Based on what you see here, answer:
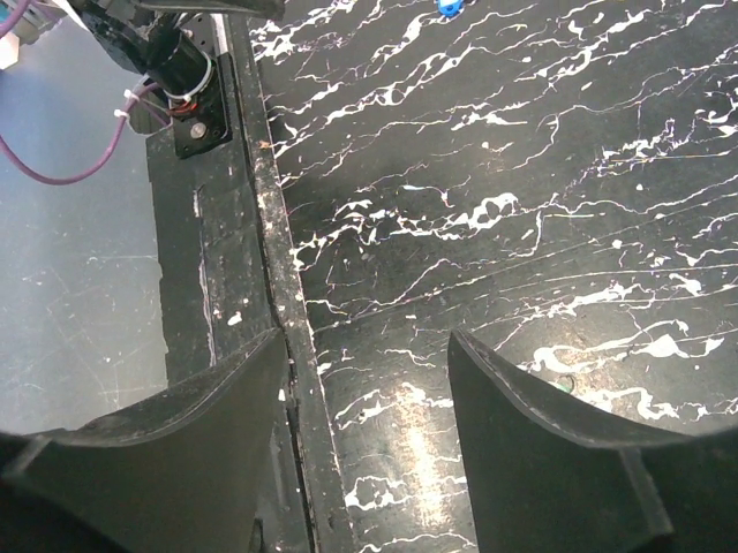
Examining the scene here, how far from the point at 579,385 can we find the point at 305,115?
0.360m

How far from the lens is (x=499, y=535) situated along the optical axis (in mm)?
95

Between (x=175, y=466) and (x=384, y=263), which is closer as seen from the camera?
(x=175, y=466)

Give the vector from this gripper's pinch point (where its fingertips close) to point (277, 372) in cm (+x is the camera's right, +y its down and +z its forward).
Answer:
(-2.8, 0.9, -0.7)

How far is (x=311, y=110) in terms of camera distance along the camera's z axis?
0.468 meters

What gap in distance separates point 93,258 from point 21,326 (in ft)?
0.398

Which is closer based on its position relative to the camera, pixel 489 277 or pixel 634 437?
pixel 634 437

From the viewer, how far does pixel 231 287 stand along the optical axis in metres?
0.443

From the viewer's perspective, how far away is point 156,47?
44.1cm

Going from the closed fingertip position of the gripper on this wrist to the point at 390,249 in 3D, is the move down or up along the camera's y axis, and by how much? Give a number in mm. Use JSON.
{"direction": "up", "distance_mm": 47}

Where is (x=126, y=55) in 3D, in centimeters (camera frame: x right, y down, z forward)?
(-23.6, -21.9, 43.3)

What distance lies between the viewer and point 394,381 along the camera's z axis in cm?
36.3

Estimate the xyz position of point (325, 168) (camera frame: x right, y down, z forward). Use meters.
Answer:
(-0.043, -0.110, 0.442)

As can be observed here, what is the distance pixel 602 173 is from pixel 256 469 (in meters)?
0.347

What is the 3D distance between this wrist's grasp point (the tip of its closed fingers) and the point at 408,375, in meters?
0.221

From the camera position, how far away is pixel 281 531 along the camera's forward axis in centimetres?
36.2

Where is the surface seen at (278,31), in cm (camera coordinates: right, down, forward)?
(-10.5, -28.7, 51.5)

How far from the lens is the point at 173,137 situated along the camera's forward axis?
0.522 metres

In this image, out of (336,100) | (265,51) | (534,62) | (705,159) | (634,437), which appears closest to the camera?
(634,437)

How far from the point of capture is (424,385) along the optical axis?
354 millimetres

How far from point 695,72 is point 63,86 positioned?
0.745 m

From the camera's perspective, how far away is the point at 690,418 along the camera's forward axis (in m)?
0.293

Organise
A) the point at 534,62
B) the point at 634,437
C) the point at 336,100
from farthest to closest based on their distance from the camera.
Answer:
1. the point at 336,100
2. the point at 534,62
3. the point at 634,437

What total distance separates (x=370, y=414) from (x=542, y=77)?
0.324 m

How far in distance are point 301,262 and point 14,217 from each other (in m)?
0.435

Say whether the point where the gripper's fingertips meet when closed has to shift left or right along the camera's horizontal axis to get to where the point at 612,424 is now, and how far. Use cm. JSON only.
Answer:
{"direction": "right", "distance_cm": 4.2}

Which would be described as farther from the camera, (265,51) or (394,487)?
(265,51)
